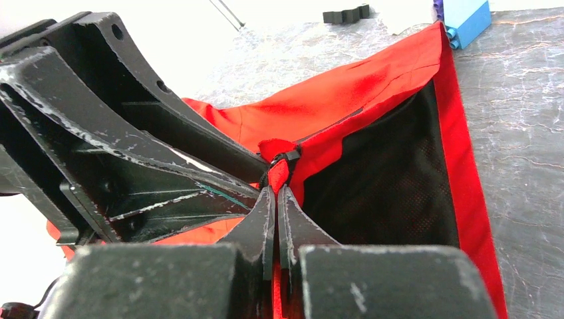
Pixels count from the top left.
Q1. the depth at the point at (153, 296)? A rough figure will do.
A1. I'd estimate 0.03 m.

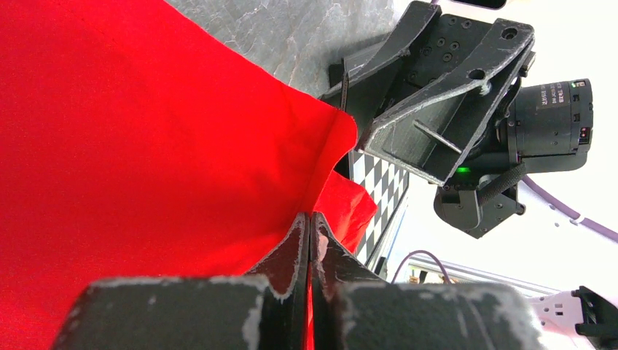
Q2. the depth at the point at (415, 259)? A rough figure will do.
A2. I'd estimate 0.94 m.

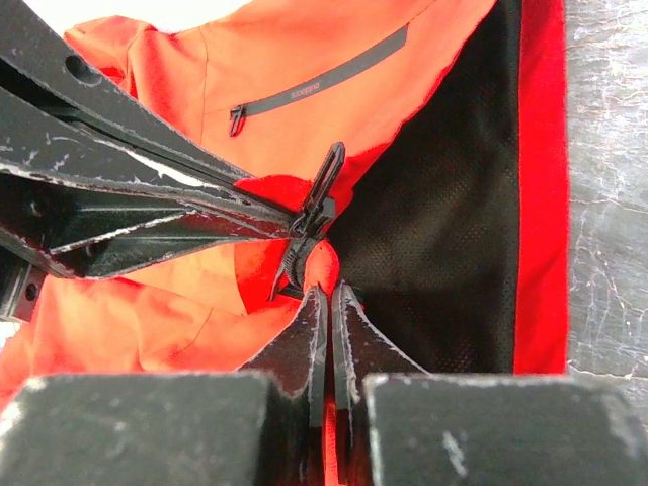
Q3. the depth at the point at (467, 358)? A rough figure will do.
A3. I'd estimate 0.22 m.

